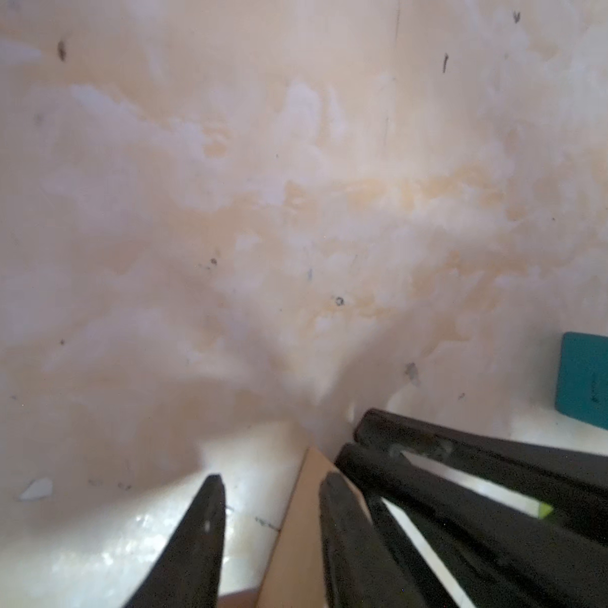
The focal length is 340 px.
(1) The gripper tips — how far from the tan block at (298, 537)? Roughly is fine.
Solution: 1 inch
